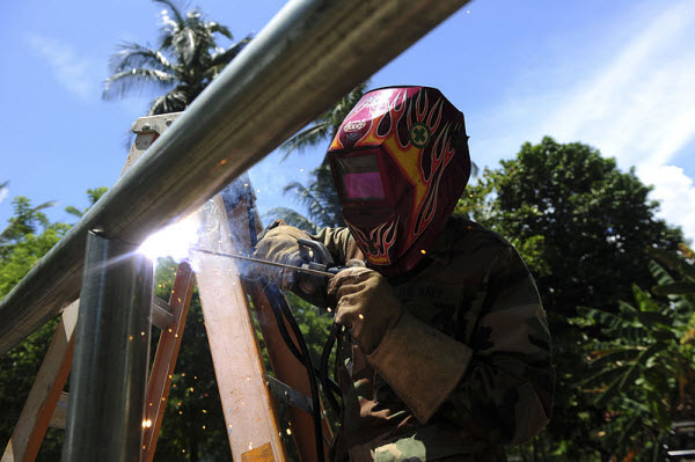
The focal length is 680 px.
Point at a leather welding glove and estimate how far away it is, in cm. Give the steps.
Position in the image: (399, 342)
Endpoints: (337, 275), (447, 396)
Apparent span = √((447 − 337)² + (396 − 275)²) = 164 px
Actual span ≈ 26.0 cm
Distance = focal length × actual span / apparent span = 680 × 26.0 / 164 = 107.8 cm
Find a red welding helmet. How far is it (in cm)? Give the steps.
Position in the image: (400, 173)
Endpoints: (386, 275), (411, 87)
Apparent span = √((411 − 386)² + (275 − 87)²) = 190 px
Actual span ≈ 33.2 cm
Distance = focal length × actual span / apparent span = 680 × 33.2 / 190 = 118.8 cm
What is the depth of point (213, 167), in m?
0.565
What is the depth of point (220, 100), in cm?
54.5
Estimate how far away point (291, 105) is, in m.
0.532
